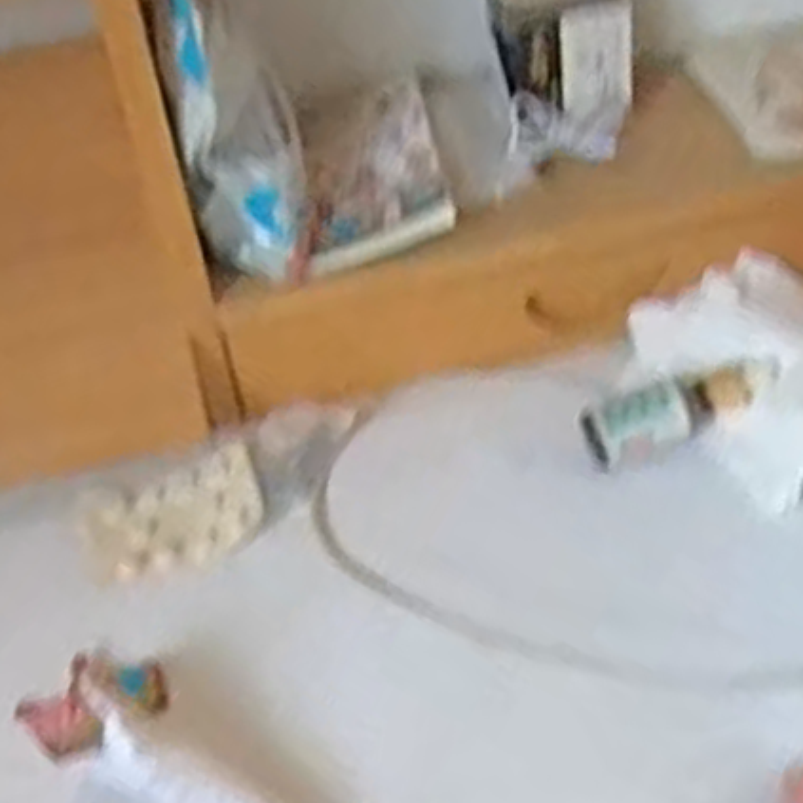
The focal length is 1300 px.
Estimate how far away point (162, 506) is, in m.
0.60
